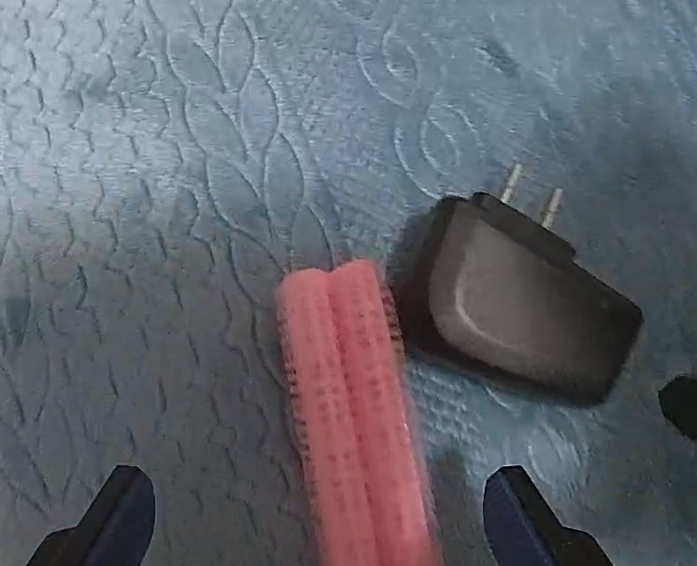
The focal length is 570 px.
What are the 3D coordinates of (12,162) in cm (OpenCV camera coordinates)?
(-9.3, -3.5, 13.6)

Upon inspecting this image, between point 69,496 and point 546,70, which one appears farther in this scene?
point 546,70

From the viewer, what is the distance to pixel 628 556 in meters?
0.137

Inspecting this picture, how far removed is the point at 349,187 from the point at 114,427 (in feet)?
0.279

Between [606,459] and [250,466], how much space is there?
9.6cm

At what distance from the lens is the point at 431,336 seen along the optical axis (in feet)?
0.399

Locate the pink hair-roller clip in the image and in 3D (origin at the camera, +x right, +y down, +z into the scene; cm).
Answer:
(359, 423), at (0.2, 2.9, 11.6)

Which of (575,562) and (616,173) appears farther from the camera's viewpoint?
(616,173)

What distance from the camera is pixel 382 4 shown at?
15.5 cm

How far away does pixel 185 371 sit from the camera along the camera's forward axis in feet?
0.437

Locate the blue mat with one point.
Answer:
(91, 63)

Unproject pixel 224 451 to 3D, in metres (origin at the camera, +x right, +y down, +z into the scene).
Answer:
(-0.030, 0.041, 0.131)

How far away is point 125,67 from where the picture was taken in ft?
0.471

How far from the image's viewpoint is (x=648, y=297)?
0.149m

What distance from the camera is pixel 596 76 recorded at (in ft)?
0.523

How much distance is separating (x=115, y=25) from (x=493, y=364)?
139 mm

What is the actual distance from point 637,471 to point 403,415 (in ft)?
0.259

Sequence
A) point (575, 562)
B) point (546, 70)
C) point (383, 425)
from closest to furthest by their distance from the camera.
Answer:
point (575, 562), point (383, 425), point (546, 70)

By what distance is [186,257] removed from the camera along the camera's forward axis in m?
0.137
